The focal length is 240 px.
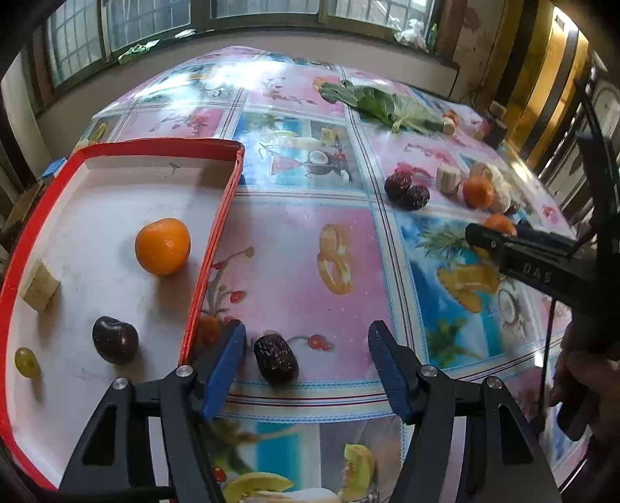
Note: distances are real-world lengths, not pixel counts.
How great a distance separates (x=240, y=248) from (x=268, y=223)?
2.7 centimetres

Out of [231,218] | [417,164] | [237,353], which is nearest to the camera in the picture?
[237,353]

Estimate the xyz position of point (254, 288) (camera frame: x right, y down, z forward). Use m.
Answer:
(-0.030, 0.015, 0.134)

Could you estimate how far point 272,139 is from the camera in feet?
0.699

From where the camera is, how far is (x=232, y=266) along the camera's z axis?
0.140 metres

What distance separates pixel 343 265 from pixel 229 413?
0.107 metres

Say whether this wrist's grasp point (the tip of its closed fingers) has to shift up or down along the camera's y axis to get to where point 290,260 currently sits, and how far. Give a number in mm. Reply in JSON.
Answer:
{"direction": "up", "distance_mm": 35}

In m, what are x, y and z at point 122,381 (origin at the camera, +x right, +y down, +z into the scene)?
(-0.069, 0.045, 0.060)

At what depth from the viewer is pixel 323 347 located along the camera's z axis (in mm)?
119

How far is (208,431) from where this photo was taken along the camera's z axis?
8.9cm

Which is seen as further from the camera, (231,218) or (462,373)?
(231,218)

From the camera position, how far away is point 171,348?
106mm

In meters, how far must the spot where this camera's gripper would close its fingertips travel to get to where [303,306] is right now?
0.010

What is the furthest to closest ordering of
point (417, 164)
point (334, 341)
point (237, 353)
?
1. point (417, 164)
2. point (334, 341)
3. point (237, 353)

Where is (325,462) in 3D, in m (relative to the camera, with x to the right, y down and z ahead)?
(0.009, 0.098, 0.086)

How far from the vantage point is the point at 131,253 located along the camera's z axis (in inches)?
5.09

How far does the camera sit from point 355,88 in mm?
284

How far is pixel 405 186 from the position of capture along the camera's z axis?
0.568 ft

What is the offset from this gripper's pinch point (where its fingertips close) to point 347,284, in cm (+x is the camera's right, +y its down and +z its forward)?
(2.4, -2.1, 1.0)

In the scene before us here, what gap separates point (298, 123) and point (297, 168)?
8.3 centimetres

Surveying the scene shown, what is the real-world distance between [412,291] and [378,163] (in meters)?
0.134

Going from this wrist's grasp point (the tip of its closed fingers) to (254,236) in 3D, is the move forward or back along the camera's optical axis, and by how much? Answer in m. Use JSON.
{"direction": "forward", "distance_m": 0.022}

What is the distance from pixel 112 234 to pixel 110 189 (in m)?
0.058

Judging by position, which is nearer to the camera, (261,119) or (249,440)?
(249,440)

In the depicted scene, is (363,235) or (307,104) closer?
(363,235)

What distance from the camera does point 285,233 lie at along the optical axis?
0.156 metres

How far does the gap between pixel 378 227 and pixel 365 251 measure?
0.083ft
